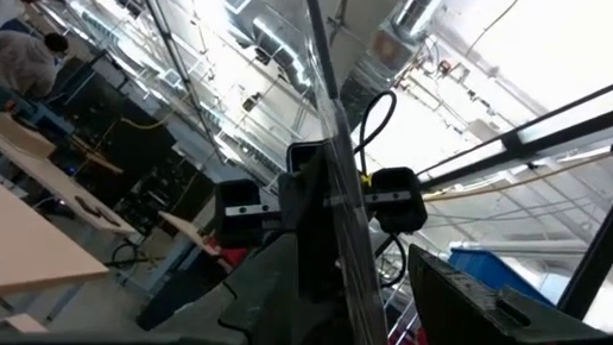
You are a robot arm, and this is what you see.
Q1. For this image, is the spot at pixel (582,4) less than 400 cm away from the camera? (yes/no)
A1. Yes.

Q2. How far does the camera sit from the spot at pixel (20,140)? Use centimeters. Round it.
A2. 244 cm.

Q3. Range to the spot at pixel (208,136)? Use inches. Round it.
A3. 207 in.

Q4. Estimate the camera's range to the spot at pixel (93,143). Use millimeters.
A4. 4043 mm.

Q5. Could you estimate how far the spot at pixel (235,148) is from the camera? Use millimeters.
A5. 5358 mm.

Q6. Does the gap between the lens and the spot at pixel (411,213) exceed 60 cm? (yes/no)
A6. No.

